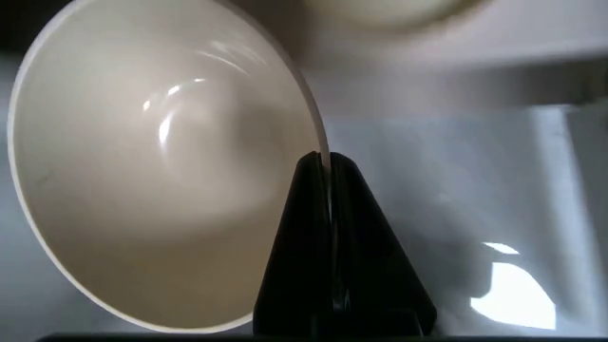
Question: Find the real distance, not the image one, between the spot at pixel <560, 170> and the spot at pixel <500, 215>. Reply in plain English.
Answer: Somewhere around 11.8 centimetres.

Question: What's the depth of the spot at pixel <500, 215> in this frame? Reply in plain English.
Answer: It's roughly 55.2 centimetres from the lens.

Question: Is the spot at pixel <475, 254> less than 70 centimetres from the camera?
Answer: yes

Question: Measure the straight-line distance from the spot at pixel <487, 227> to the spot at pixel <590, 320>. Reply in plain English.
Answer: Straight line: 21.3 centimetres.

Question: Distance of the spot at pixel <567, 275> from the lens? Reply in plain English.
Answer: The spot at pixel <567, 275> sits about 52.5 centimetres away.

Question: What's the straight distance from the spot at pixel <475, 254> over to the spot at pixel <560, 194>? Reply in plain English.
Answer: Around 17.0 centimetres, point to point.

